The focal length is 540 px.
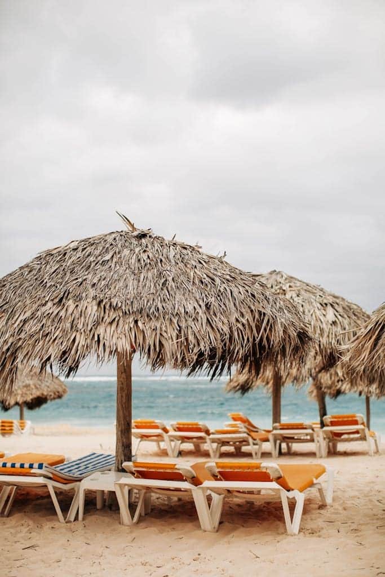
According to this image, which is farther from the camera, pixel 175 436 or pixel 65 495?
pixel 175 436

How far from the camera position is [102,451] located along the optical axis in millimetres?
10516

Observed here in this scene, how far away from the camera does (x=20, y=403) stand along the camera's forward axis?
15312mm

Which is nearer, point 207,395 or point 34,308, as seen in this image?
point 34,308

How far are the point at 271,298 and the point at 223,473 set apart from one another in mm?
1874

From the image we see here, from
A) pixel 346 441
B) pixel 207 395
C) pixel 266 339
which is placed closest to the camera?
pixel 266 339

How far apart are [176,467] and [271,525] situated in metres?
0.95

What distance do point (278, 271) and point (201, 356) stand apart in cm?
483

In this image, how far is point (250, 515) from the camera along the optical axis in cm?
484

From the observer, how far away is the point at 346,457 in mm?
8789

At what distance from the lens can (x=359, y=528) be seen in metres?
4.30

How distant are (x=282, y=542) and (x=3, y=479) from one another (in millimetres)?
2367

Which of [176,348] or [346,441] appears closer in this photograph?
[176,348]

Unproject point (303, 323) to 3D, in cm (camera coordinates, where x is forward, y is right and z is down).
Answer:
(594, 121, 38)

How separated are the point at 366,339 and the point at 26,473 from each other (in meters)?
3.14

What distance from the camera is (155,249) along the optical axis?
530 cm

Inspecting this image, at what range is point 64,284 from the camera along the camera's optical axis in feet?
16.3

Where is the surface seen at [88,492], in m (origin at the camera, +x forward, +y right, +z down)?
(5.88, -1.12, 2.21)

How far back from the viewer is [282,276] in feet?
34.9

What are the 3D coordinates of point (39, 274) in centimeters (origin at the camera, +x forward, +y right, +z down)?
(525, -148, -14)

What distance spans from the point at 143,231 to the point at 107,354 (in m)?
1.54

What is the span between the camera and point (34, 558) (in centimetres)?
393

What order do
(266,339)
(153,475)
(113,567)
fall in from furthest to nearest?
(266,339)
(153,475)
(113,567)
